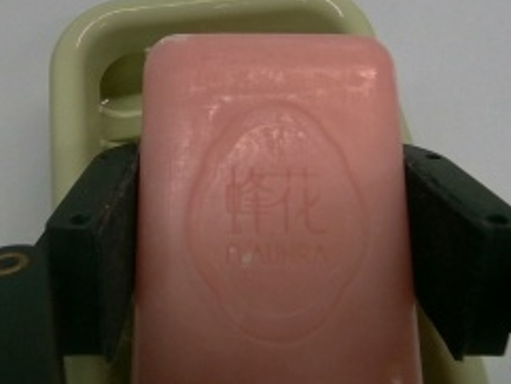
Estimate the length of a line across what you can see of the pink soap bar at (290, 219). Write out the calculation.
Physical size ~ 4.8 cm
Edge pixels: (141, 219), (406, 219)
Size in the image = 406 - 141 = 265 px
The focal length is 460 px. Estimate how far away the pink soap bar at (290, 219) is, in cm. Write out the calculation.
Distance = focal length * physical size / size in the image = 460 * 4.8 / 265 = 8.3 cm
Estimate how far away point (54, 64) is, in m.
0.12
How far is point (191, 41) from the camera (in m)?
0.09
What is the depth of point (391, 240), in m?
0.08
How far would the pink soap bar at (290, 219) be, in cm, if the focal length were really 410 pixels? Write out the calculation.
Distance = focal length * physical size / size in the image = 410 * 4.8 / 265 = 7.4 cm
